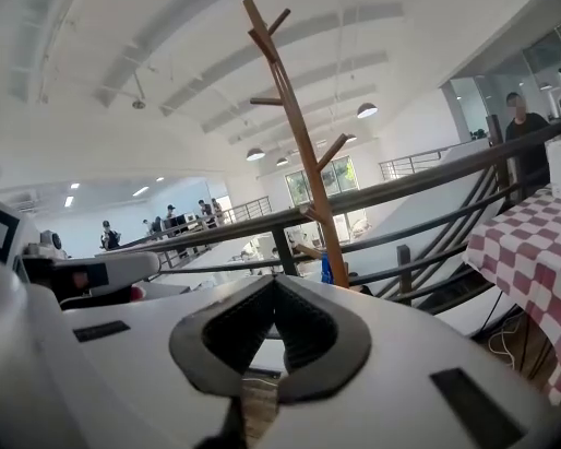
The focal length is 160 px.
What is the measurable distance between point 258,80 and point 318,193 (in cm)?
401.0

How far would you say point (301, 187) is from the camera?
604.9cm

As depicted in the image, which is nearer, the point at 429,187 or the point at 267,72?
the point at 429,187

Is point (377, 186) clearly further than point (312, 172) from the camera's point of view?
Yes

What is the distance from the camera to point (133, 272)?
0.390 feet

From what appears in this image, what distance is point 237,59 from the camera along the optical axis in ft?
6.741

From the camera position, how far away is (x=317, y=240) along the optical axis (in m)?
7.200

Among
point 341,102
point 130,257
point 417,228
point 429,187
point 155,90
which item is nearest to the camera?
point 130,257

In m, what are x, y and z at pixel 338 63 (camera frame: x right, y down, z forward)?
(1.410, -3.617, 2.604)

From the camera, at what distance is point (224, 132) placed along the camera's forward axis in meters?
4.356

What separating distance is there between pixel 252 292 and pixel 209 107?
180.15 inches

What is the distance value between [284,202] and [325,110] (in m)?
3.583

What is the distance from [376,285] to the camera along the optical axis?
2.258 meters

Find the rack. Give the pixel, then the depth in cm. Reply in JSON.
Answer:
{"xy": [297, 131], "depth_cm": 30.8}

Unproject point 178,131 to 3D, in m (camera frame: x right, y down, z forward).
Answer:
(-2.713, -2.361, 3.459)

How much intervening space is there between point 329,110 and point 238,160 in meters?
3.535

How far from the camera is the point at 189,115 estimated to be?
3.208 meters

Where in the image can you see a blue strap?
[329, 271]

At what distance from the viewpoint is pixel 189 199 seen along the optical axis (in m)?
4.717
